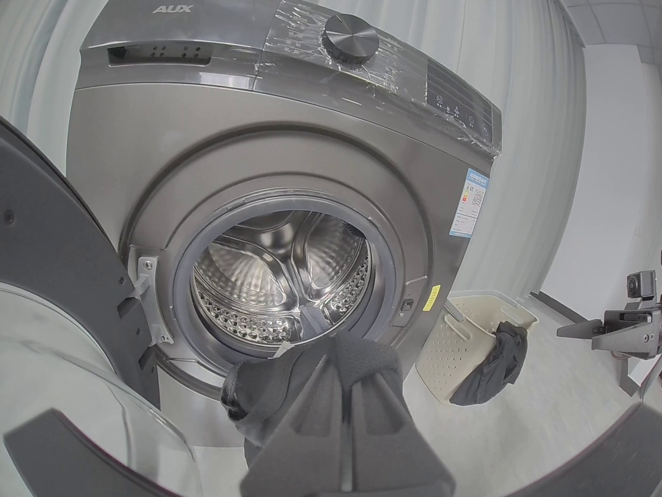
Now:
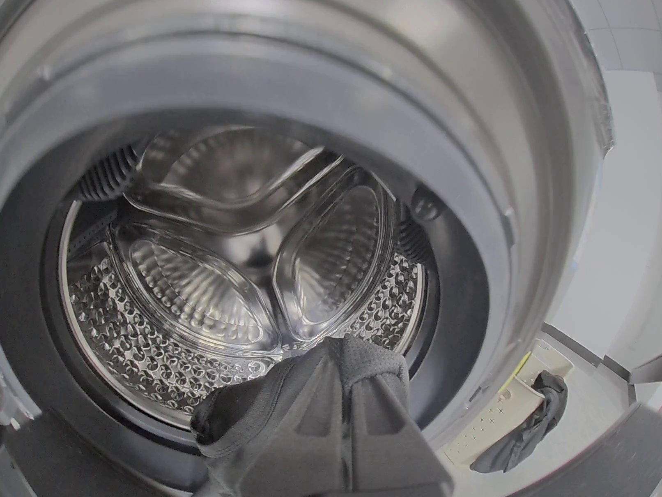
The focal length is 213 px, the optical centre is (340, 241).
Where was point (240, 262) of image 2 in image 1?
[269, 246]
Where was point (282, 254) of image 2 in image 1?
[295, 240]
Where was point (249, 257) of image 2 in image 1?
[273, 241]
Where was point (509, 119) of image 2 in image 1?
[371, 188]
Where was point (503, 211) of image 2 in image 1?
[373, 219]
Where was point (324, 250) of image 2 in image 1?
[323, 236]
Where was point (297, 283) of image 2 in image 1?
[307, 260]
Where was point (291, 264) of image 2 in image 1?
[302, 246]
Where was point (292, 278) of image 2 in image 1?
[303, 257]
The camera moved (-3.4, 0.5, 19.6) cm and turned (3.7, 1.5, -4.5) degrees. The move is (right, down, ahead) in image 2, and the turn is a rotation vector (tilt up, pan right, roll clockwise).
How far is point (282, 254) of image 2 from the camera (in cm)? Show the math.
Same point in image 1: (295, 240)
Lens distortion: small
Without the rotation = (295, 240) rotated by (-3.7, -1.5, 4.5) degrees = (289, 250)
Shift in x = 289 − 282 = 7 px, too small to triangulate
Depth by eye ≈ 35.3 cm
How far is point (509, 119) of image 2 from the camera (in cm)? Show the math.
Same point in image 1: (371, 188)
Lens distortion: too large to triangulate
Depth by eye ≈ 6.6 cm
